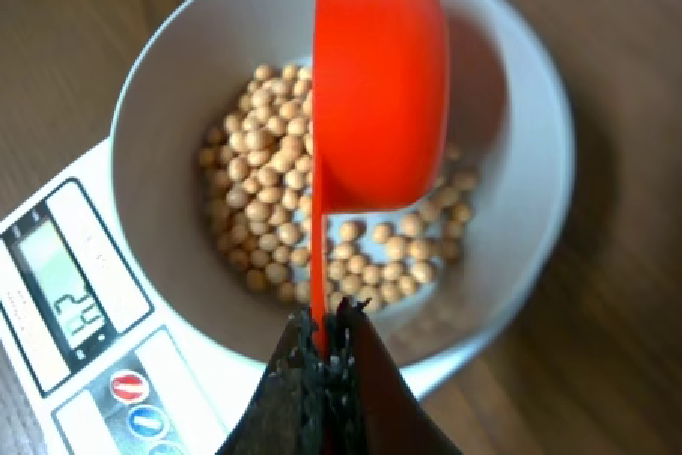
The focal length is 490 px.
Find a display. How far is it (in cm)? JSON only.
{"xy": [42, 250], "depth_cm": 19.8}
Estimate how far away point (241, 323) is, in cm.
13.3
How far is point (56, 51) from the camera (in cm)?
24.8
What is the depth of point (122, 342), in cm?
18.3
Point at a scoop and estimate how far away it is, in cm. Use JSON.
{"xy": [381, 48], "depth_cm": 9.9}
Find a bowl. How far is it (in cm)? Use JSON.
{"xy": [240, 26], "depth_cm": 15.6}
